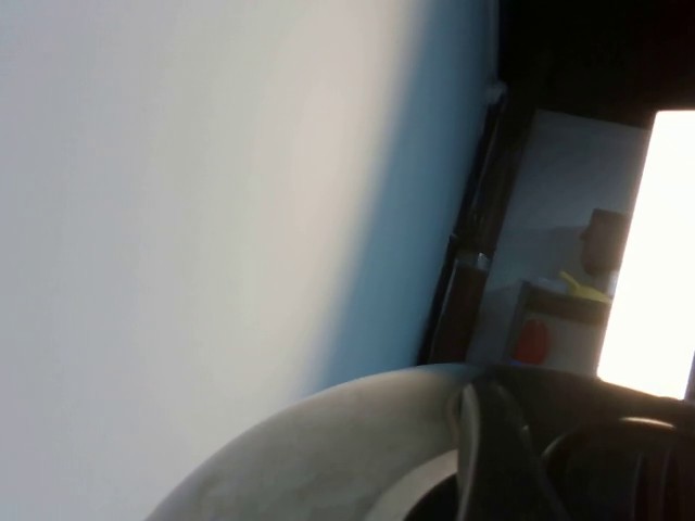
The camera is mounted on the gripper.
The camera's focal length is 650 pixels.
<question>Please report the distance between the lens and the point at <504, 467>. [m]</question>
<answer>About 0.083 meters.</answer>
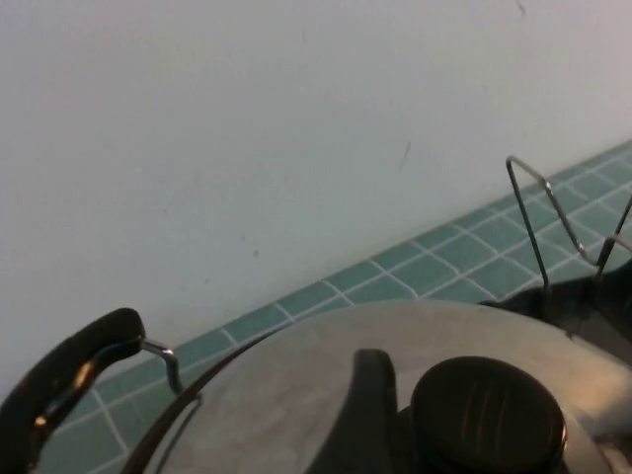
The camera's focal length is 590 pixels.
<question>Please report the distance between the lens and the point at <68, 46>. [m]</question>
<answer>About 0.328 meters.</answer>
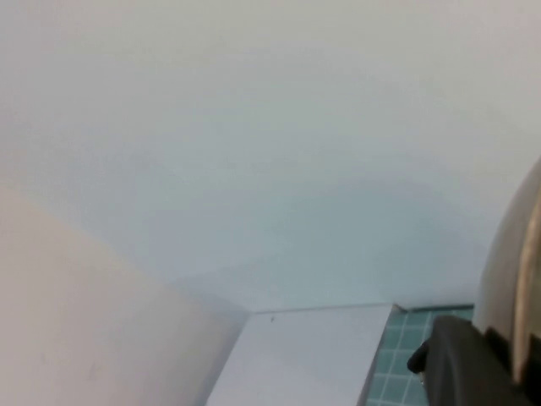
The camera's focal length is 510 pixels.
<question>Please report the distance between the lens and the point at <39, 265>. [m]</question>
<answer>About 1.124 meters.</answer>
